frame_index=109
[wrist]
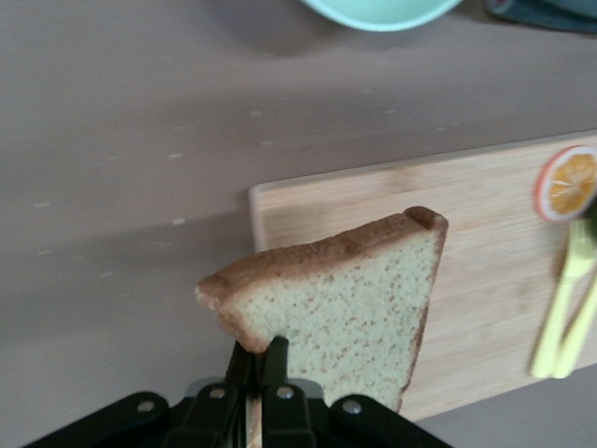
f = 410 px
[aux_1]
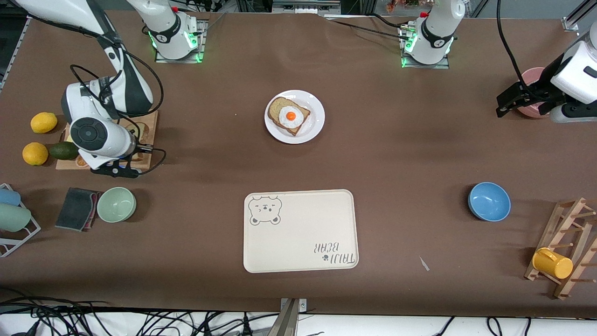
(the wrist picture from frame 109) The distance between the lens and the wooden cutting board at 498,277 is 32.2 centimetres.
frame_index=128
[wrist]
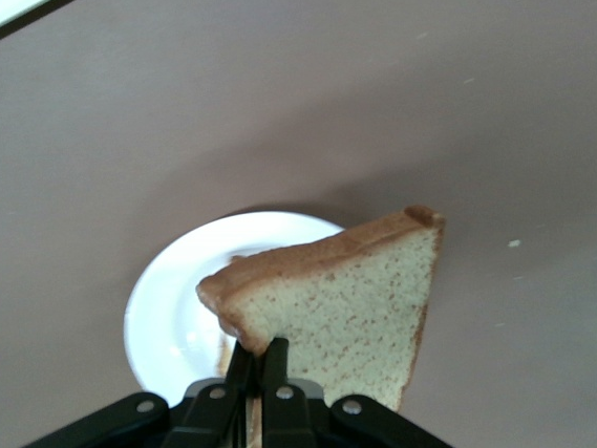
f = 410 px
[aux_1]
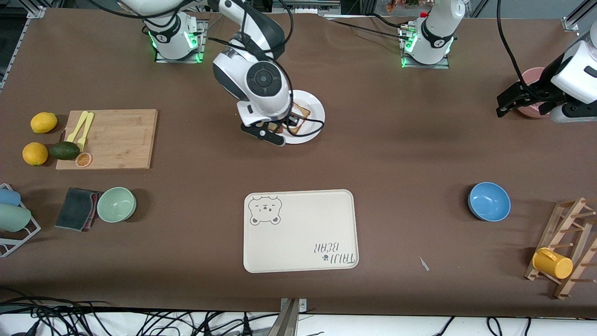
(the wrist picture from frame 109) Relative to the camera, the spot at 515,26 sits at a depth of 25.9 centimetres.
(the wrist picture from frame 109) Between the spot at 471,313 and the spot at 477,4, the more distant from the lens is the spot at 471,313.
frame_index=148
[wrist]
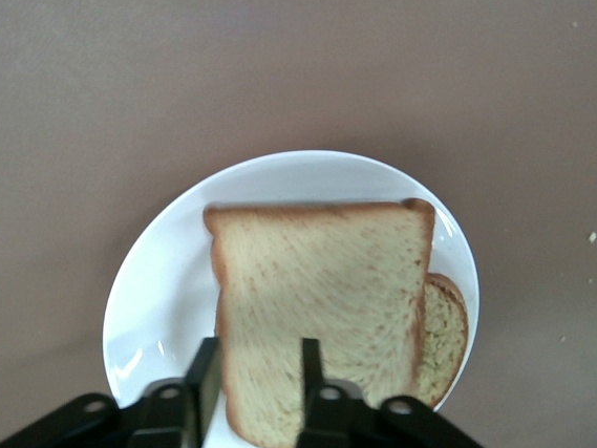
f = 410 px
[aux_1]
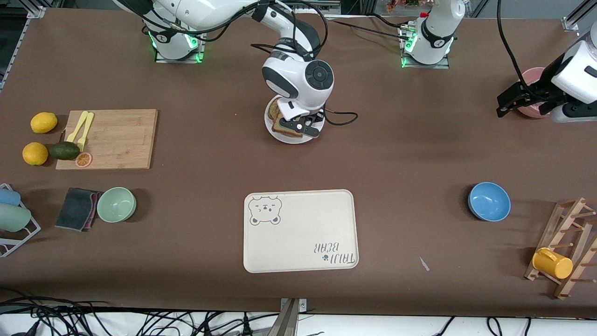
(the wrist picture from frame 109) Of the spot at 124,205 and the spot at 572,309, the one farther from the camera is the spot at 572,309.
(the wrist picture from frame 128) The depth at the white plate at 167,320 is 32.6 centimetres.
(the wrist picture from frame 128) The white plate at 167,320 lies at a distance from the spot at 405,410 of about 26.0 centimetres.
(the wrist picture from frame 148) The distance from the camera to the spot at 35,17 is 19.4 centimetres.
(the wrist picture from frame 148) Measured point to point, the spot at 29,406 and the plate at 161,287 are 12.7 centimetres apart.
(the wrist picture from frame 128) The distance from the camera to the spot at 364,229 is 18.5 centimetres.
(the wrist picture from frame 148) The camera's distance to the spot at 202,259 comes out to 22.7 centimetres.
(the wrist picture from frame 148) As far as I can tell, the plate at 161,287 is 22.0 centimetres from the camera.
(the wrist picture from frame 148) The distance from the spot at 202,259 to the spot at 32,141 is 11.0 centimetres.
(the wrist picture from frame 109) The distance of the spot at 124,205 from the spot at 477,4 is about 24.5 centimetres.
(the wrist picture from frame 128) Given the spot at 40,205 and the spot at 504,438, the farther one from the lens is the spot at 504,438.
